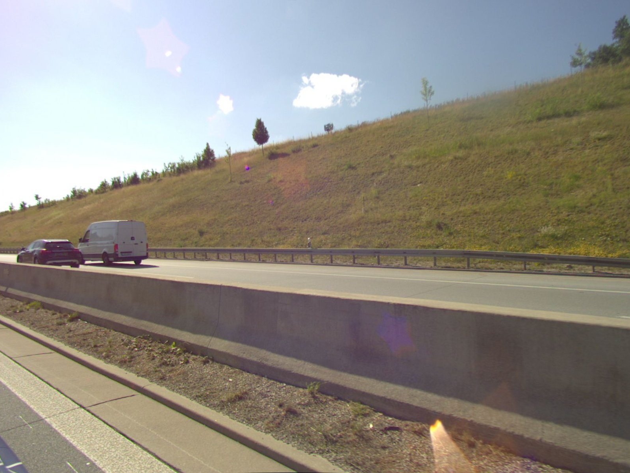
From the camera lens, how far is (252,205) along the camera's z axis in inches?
1480

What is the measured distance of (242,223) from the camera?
109ft

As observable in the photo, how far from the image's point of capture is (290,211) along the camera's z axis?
104ft

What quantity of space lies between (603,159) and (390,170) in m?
14.7

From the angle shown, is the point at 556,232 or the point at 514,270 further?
the point at 556,232

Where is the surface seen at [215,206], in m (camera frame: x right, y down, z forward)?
(-10.92, -3.20, 42.62)

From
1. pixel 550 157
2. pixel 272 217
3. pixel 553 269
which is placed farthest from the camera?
pixel 272 217

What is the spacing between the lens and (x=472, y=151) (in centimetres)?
3049

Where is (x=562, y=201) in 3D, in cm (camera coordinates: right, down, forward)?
(1168, -161, 1923)

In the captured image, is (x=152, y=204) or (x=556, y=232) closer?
(x=556, y=232)

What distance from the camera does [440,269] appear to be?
16.2 m

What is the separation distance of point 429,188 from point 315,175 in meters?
15.6

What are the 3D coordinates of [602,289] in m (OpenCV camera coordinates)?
(6.80, 1.22, 9.73)

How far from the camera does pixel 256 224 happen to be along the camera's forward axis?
1247 inches

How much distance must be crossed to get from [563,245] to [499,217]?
12.6ft

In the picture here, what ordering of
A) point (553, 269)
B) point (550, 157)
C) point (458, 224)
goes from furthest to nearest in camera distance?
point (550, 157), point (458, 224), point (553, 269)

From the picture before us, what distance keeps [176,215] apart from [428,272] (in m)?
36.4

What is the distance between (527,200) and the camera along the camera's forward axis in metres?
20.6

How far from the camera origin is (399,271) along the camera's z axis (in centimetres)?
1590

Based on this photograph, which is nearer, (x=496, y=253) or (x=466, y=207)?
(x=496, y=253)

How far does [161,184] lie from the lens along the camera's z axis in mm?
74987

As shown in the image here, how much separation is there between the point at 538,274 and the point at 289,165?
39259mm

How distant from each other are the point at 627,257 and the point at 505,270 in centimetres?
394
